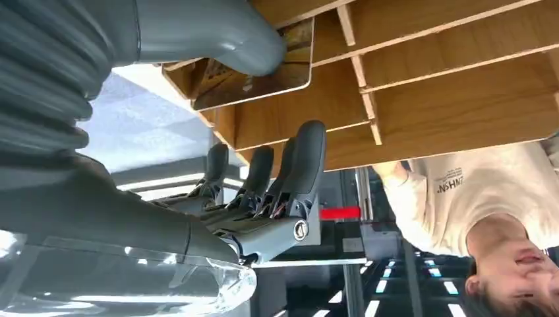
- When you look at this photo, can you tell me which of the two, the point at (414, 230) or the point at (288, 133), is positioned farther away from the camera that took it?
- the point at (414, 230)
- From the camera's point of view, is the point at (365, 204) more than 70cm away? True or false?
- true
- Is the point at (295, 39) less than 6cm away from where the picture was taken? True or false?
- false
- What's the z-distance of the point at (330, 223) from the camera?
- 110.8cm
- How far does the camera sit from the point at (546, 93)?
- 15.9cm
